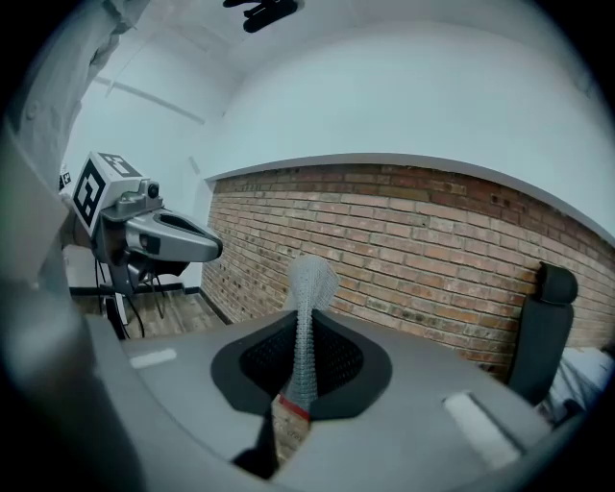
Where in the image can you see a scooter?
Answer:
Not in view.
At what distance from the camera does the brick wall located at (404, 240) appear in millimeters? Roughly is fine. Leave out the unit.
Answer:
567
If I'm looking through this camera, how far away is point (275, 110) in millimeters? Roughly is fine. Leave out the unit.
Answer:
865
